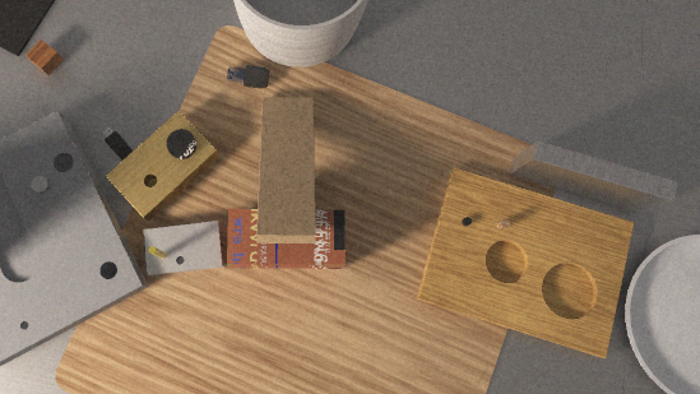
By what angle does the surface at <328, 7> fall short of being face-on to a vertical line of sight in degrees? 0
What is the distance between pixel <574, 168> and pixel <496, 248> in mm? 97
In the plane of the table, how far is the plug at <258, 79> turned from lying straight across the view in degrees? 7
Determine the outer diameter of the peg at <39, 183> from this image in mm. 14
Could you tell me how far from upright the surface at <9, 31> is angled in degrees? 90
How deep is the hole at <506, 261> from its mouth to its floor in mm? 9
